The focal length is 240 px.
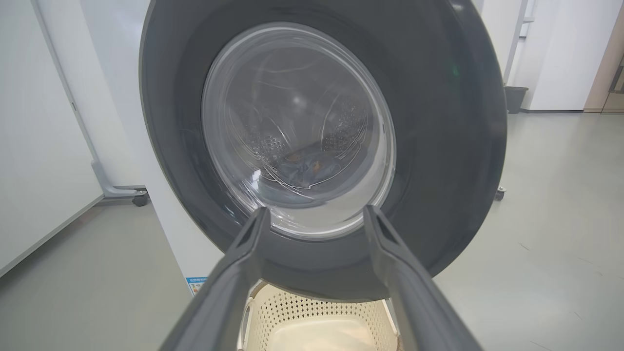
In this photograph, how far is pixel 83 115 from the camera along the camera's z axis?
35.14 inches

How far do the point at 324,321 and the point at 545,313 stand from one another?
25.98 inches

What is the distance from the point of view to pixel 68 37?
2.527 feet

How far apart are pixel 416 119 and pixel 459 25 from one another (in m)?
0.076

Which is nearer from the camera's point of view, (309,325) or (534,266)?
(309,325)

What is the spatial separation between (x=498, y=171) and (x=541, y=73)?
3.012 metres

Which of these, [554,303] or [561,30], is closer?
[554,303]

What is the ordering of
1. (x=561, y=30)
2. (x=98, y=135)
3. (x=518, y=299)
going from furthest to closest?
(x=561, y=30) → (x=98, y=135) → (x=518, y=299)

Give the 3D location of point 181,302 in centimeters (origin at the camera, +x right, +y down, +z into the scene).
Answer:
(-31.1, 27.0, 54.3)

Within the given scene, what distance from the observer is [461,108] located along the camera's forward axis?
19.1 centimetres

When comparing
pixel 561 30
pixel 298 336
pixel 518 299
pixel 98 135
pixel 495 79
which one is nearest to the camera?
pixel 495 79

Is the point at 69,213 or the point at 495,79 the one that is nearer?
the point at 495,79

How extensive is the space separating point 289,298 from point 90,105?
3.475ft

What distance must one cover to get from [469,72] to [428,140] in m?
0.061

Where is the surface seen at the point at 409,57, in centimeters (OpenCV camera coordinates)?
(8.0, -10.9, 19.8)

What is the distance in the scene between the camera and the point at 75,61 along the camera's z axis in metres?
0.804

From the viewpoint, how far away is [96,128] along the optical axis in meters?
0.922

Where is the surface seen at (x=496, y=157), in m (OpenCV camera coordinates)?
(0.149, -0.025, 0.191)

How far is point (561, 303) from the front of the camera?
2.258 ft

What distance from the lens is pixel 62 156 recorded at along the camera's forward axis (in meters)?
0.830

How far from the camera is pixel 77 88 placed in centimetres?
84.5

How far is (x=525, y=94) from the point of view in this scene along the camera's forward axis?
7.572ft

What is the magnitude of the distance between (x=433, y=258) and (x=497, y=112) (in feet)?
0.489
